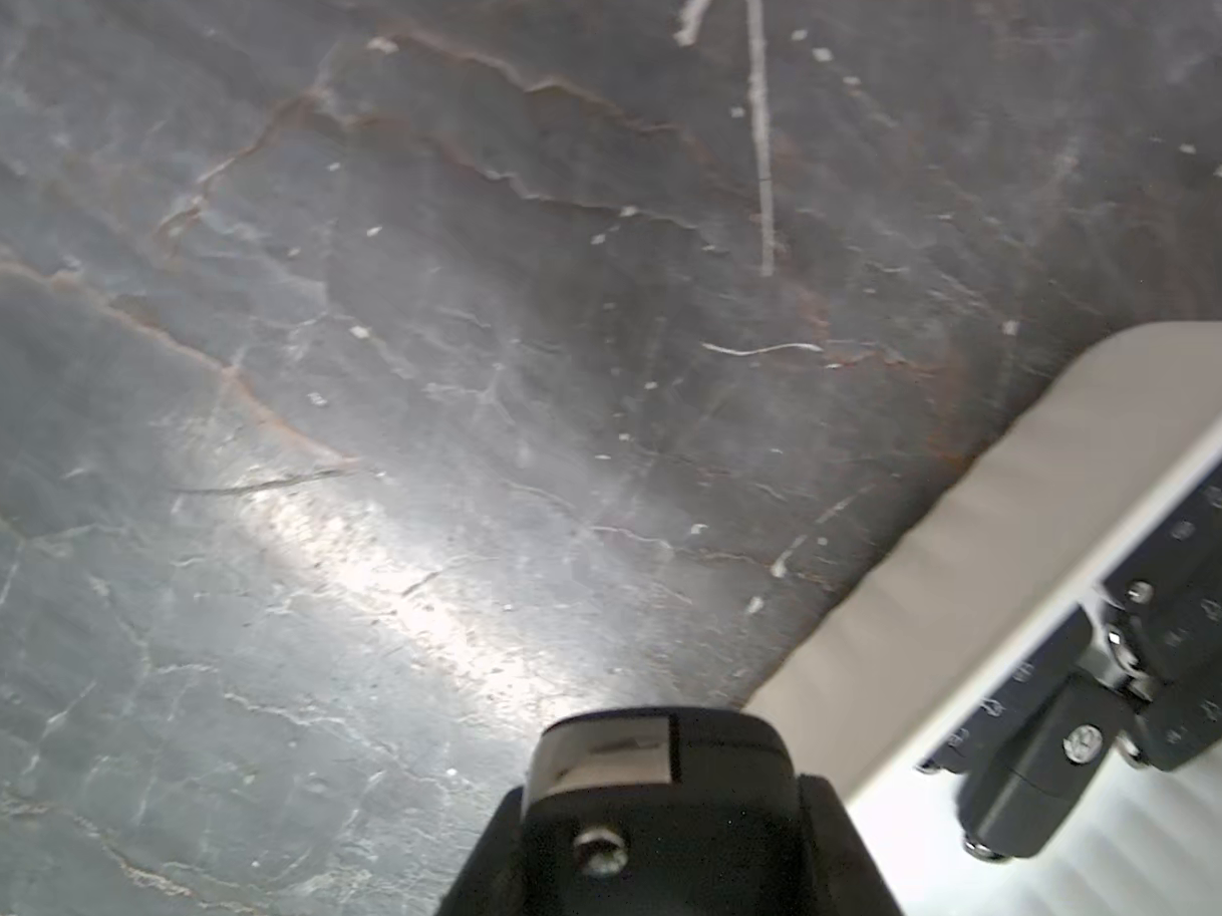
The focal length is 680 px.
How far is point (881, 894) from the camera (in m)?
0.07
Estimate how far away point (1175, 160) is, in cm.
19.3
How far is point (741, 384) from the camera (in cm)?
18.3
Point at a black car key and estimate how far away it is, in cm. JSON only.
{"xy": [1024, 787], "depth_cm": 21.4}
